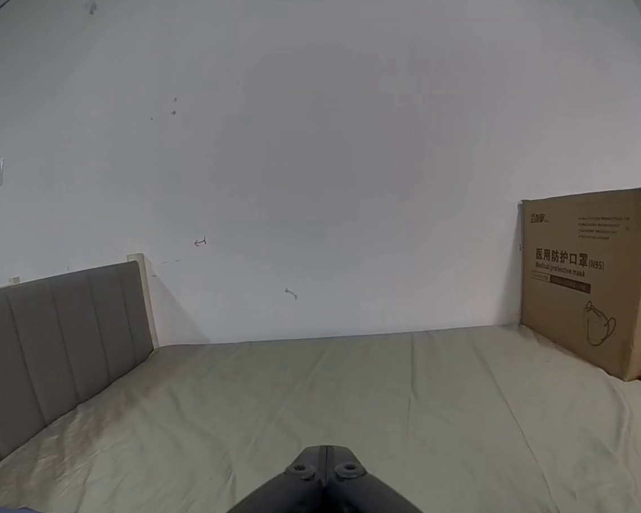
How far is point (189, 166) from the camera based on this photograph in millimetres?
1138

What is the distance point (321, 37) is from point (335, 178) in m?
0.59

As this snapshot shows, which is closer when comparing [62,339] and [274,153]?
[62,339]

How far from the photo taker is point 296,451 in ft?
1.54

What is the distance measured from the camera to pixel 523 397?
553mm

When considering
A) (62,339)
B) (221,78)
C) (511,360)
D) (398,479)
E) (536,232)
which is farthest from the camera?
(221,78)

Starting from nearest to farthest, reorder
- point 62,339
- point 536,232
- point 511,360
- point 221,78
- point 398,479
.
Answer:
point 398,479, point 62,339, point 511,360, point 536,232, point 221,78

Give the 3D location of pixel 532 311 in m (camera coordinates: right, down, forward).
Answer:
(0.811, 0.180, 1.031)

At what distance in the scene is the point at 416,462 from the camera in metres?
0.41

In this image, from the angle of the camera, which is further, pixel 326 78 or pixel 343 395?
pixel 326 78

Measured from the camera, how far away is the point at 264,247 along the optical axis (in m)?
1.15

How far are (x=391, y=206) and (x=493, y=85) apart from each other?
679mm

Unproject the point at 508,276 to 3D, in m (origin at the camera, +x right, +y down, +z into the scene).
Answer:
(0.739, 0.057, 1.114)

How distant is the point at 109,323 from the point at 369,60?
4.247 ft

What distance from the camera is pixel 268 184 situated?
1.13 m

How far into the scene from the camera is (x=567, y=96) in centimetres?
102.1

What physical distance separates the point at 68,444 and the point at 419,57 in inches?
62.72

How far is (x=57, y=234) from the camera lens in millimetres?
1179

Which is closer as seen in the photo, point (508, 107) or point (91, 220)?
point (508, 107)

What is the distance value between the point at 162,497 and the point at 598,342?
3.574 feet

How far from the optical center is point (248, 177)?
113.3 cm

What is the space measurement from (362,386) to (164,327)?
2.900 ft

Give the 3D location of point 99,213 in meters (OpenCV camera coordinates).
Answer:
(-0.944, -0.222, 1.165)
